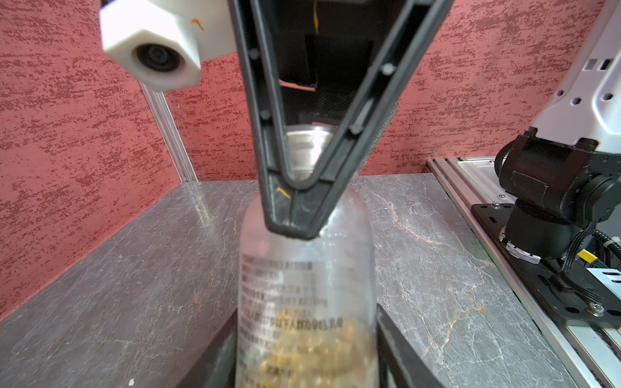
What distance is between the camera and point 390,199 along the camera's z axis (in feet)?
1.505

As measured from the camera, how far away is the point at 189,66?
11.2 centimetres

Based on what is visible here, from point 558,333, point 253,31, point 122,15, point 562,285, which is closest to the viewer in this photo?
point 253,31

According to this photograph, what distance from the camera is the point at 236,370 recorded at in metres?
0.075

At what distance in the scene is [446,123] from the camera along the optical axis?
21.05 inches

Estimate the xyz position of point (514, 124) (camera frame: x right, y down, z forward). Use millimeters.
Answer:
(486, -149, 513)

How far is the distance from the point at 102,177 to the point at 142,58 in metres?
0.538

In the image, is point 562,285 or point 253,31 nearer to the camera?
point 253,31

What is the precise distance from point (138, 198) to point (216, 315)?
44.6cm

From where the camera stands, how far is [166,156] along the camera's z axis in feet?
2.157

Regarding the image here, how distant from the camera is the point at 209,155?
2.259 ft

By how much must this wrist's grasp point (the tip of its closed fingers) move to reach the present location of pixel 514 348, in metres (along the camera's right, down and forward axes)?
(0.207, 0.094, 0.123)

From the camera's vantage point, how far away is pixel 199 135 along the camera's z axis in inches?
26.03

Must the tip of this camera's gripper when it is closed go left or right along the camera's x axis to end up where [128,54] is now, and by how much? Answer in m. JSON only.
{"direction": "left", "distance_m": 0.081}

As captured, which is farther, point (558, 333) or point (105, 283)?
point (105, 283)

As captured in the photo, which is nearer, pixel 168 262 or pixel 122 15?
pixel 122 15

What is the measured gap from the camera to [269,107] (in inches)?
2.58

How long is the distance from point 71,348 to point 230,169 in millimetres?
497

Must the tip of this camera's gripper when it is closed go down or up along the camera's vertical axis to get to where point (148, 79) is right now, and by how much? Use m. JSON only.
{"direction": "up", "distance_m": 0.106}

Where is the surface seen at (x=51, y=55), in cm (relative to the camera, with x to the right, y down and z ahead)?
(-47.9, -24.0, 40.7)

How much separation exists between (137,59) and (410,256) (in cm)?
35.8

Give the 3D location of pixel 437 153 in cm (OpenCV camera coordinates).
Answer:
(33.9, -9.6, 57.3)

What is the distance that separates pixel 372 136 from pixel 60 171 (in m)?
0.604

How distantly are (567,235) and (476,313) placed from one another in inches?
5.15

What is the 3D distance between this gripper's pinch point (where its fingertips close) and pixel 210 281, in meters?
0.298

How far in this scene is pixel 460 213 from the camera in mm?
393

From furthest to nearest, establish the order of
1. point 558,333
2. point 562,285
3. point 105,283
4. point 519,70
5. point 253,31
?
point 519,70, point 105,283, point 562,285, point 558,333, point 253,31
